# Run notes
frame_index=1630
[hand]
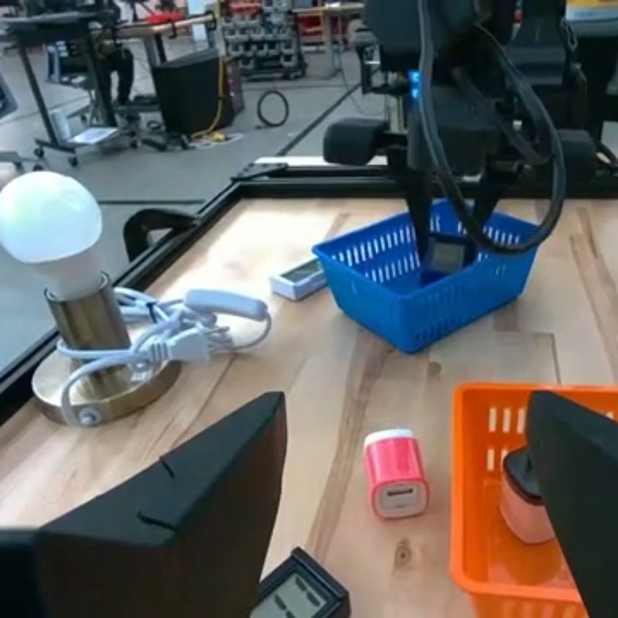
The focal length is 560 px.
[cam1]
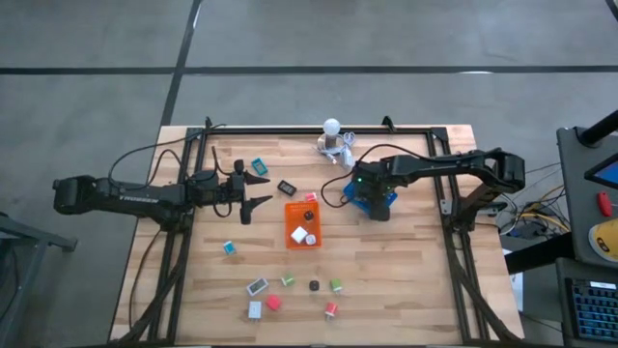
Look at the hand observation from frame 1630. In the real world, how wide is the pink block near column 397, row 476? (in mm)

27

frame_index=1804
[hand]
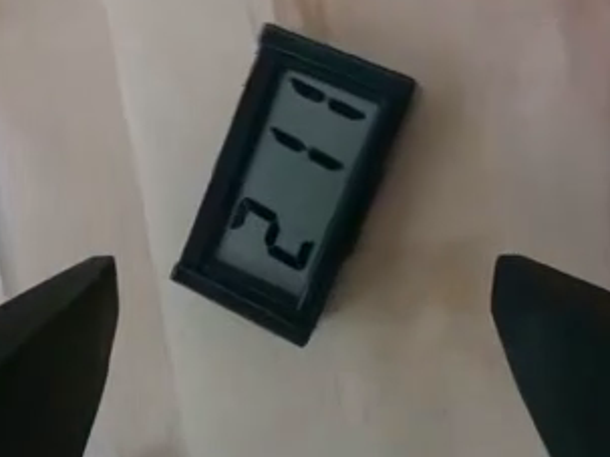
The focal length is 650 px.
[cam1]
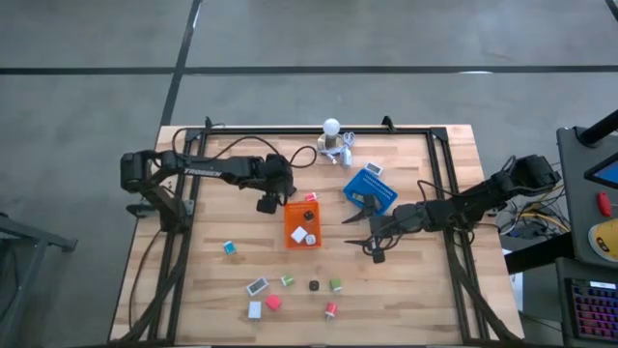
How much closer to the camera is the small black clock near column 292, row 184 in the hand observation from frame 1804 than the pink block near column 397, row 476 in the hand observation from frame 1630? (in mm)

128

